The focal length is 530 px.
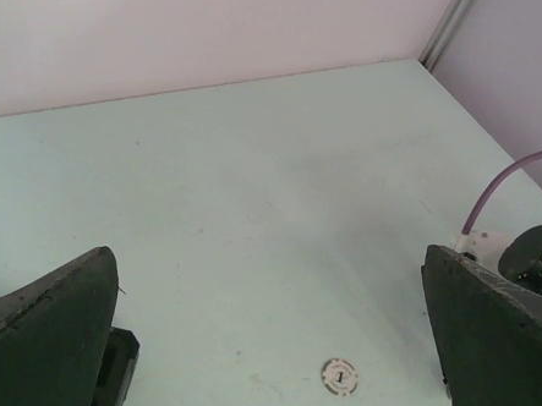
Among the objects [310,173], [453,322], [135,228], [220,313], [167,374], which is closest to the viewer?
[453,322]

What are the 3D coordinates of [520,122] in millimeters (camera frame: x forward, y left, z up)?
(930, -446, 143)

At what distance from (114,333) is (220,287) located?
0.15 metres

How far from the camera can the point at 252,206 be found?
693 millimetres

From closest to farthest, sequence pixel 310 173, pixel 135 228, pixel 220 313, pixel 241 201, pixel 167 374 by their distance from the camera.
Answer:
pixel 167 374, pixel 220 313, pixel 135 228, pixel 241 201, pixel 310 173

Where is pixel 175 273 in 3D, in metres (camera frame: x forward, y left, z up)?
(0.601, 0.109, -0.080)

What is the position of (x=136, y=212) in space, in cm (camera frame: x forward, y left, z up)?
(64.0, 16.3, -1.1)

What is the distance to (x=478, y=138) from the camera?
36.28 inches

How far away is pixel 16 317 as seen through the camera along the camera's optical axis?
0.308ft

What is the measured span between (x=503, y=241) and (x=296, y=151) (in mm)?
349

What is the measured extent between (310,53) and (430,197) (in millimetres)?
314

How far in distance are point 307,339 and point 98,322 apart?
482 mm

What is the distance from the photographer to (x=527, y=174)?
938 millimetres

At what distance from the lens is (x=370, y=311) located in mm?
637

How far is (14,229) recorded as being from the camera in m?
0.58

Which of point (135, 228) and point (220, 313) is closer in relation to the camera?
point (220, 313)

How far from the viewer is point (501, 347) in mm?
99

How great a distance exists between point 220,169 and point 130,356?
1.015 feet

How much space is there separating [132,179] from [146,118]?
0.385 feet

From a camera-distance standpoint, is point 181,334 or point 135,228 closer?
point 181,334

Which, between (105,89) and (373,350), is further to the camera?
(105,89)

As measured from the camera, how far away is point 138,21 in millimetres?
673

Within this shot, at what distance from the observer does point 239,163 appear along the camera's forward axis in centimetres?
73.6
